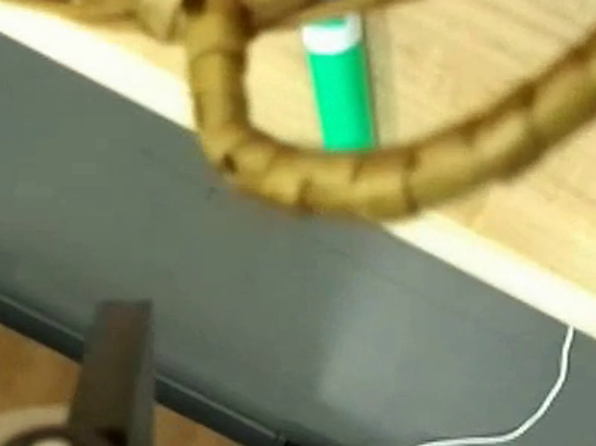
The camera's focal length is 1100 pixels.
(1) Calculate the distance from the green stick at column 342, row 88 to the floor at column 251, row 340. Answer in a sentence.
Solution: The distance of the green stick at column 342, row 88 from the floor at column 251, row 340 is about 6.6 feet.
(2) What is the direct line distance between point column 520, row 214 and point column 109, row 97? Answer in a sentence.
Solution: The estimated distance from point column 109, row 97 to point column 520, row 214 is 5.2 feet.
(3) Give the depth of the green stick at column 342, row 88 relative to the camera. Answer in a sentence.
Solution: The camera sees the green stick at column 342, row 88 at a depth of 0.9 feet.
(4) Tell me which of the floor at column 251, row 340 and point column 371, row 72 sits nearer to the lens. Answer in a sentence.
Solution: Between point column 371, row 72 and the floor at column 251, row 340, the nearer to the camera turns out to be point column 371, row 72.
